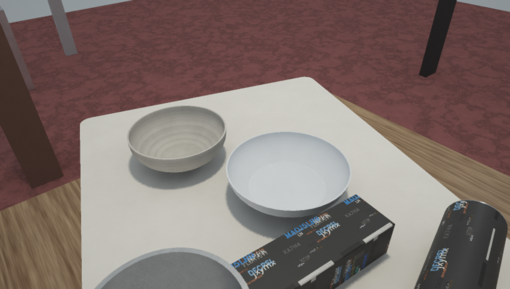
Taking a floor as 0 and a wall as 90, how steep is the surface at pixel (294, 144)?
53°.

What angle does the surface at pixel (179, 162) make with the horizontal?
85°.

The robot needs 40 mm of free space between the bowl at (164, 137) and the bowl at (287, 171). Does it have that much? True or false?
False.

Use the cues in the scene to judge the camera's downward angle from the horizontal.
36°.

